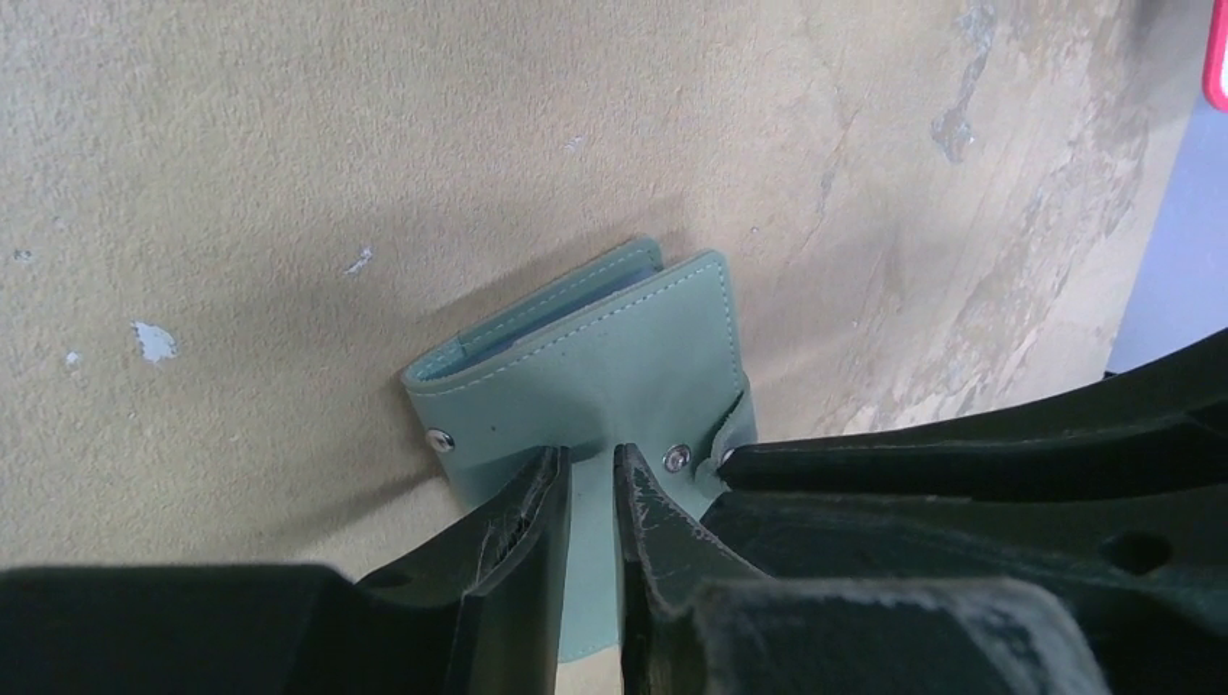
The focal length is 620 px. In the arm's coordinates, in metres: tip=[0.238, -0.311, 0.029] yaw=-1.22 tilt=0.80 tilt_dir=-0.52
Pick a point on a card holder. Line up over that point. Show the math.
Card holder: at (603, 368)
Going straight down, the gripper lands at: (578, 450)
Offset right in the picture ≈ 0.006 m
Offset up in the picture ≈ 0.020 m
Picture right, in the arm's axes = (cos(yaw), sin(yaw)) = (cos(-1.22), sin(-1.22)) = (0.344, -0.939)
Picture up, in the arm's axes = (-sin(yaw), cos(yaw)) = (0.939, 0.344)
Move = offset right * picture right + offset up * picture up = 0.006 * (0.344, -0.939) + 0.020 * (0.939, 0.344) = (0.021, 0.001) m
New position = tip + move = (0.238, -0.311) + (0.021, 0.001) = (0.259, -0.310) m
Distance to move = sqrt(0.021^2 + 0.001^2) = 0.021 m
Lined up to begin with (within 0.02 m)? 0.021 >= 0.02, so no
